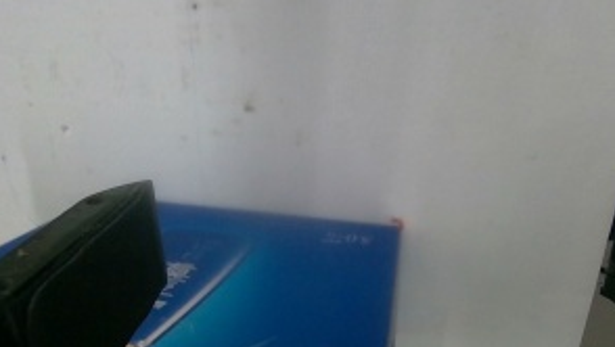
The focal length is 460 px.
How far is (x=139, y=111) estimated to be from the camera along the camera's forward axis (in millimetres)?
350

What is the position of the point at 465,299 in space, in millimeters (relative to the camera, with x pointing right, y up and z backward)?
(121, -97, -338)

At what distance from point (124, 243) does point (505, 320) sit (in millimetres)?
330

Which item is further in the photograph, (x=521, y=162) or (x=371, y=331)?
(x=521, y=162)

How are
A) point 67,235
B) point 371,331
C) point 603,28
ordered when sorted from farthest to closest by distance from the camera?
point 603,28 → point 371,331 → point 67,235

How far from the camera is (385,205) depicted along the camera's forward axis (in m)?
0.328

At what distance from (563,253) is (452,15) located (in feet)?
0.602

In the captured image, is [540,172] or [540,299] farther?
[540,299]

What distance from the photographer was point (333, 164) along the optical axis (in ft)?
1.074

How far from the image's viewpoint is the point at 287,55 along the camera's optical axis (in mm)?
310

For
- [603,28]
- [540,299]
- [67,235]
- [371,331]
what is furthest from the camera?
[540,299]

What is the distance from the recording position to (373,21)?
291 mm

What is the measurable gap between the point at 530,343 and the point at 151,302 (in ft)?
1.106

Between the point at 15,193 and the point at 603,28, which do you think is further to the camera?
the point at 15,193

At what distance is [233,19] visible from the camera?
31.1cm

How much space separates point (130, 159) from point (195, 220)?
0.251ft

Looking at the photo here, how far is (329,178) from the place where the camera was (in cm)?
33.2

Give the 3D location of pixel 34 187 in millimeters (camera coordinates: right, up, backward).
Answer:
(-228, -12, -395)

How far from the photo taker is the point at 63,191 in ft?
1.279

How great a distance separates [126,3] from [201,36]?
2.27 inches

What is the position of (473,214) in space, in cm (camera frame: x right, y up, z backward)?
(11.8, -2.9, -31.5)

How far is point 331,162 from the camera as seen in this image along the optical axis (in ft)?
1.073
